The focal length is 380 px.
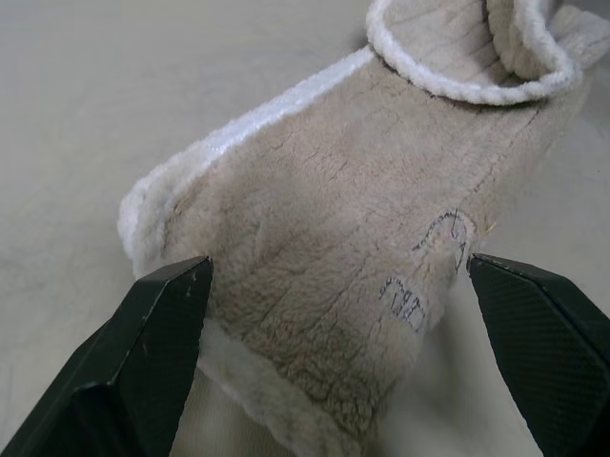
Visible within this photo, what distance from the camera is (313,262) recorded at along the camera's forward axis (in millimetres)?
106

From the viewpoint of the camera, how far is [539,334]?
72 millimetres

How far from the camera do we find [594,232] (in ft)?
0.471

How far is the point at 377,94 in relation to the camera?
0.551 ft

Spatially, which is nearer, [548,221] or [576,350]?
[576,350]

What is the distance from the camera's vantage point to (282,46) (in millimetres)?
202

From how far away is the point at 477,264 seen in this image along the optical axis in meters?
0.094

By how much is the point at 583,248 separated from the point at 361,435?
0.370 ft

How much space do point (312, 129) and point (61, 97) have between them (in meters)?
0.111

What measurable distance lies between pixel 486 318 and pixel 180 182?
0.094 metres

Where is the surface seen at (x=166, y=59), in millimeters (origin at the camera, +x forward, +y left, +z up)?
(184, 69, 84)

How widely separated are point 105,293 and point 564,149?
19.2 centimetres

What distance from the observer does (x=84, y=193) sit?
0.130m

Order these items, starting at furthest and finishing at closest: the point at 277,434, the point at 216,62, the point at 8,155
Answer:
the point at 216,62 → the point at 8,155 → the point at 277,434

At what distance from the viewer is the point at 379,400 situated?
0.089m

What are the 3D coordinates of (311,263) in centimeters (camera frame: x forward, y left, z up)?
(10.6, -0.2, -1.0)

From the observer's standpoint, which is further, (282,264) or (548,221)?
(548,221)

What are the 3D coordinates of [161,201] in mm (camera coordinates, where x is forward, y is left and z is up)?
(113, 43, 8)

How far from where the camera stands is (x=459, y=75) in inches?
7.17

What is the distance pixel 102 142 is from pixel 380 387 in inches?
5.29

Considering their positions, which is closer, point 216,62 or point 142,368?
point 142,368

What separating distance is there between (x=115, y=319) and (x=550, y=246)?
5.57 inches

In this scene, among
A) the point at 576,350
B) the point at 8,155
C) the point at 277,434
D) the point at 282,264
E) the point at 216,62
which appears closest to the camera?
the point at 576,350
